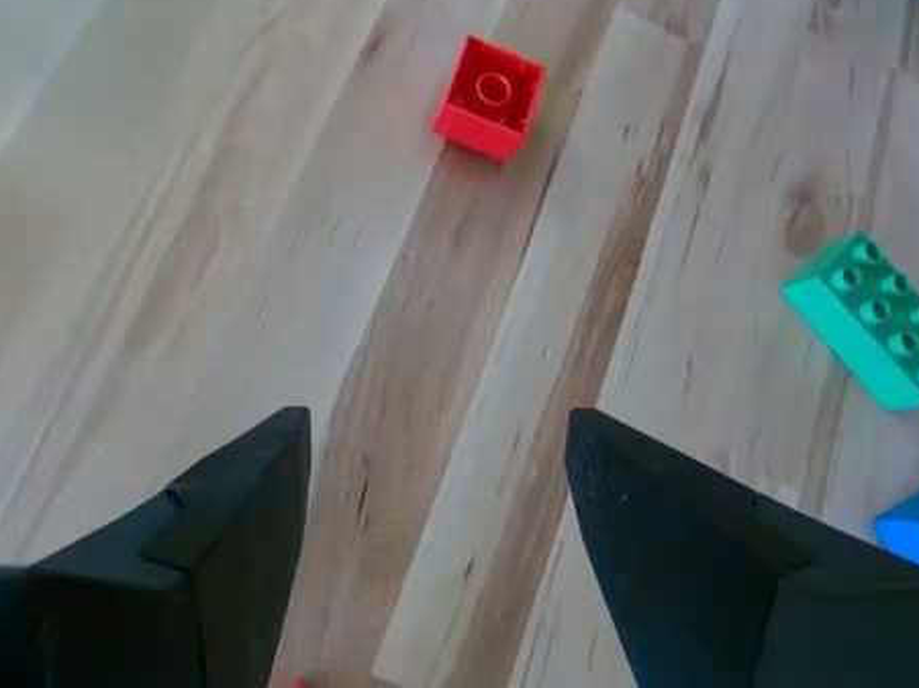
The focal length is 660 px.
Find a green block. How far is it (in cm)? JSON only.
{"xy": [883, 329], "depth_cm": 24.7}
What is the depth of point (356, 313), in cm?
22.9
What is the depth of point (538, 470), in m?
0.23
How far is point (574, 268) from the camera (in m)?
0.25
